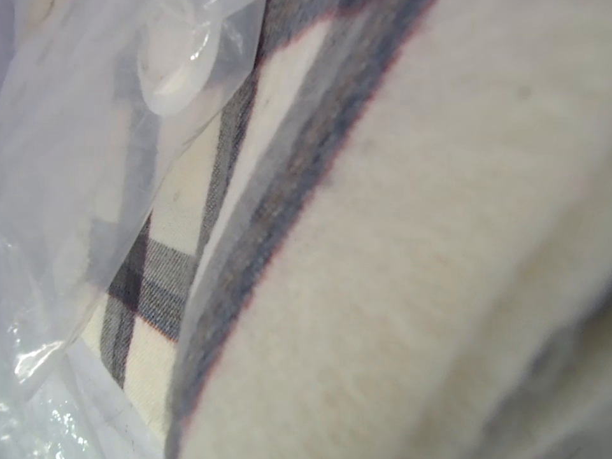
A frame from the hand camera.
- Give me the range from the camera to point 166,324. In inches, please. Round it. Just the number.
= 10
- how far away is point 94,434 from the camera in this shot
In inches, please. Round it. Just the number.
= 14
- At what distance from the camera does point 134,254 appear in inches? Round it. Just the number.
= 11
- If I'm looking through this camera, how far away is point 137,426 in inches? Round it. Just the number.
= 12
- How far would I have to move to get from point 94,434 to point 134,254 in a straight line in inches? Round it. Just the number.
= 7
